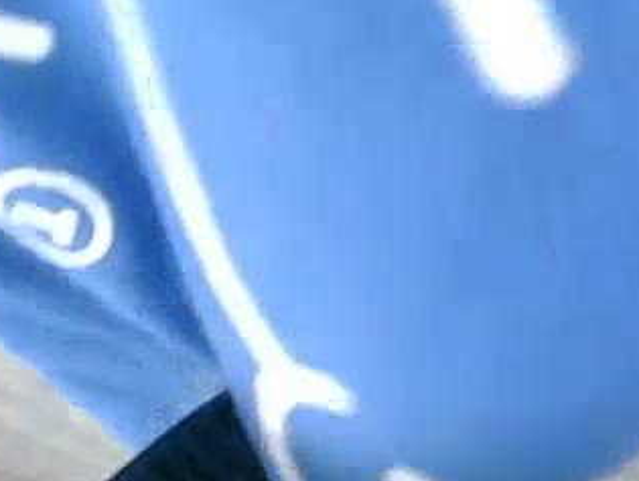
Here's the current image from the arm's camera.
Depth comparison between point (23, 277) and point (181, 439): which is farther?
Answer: point (23, 277)
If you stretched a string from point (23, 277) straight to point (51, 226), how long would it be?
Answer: approximately 1.2 centimeters
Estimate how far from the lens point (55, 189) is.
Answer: approximately 12.7 centimeters
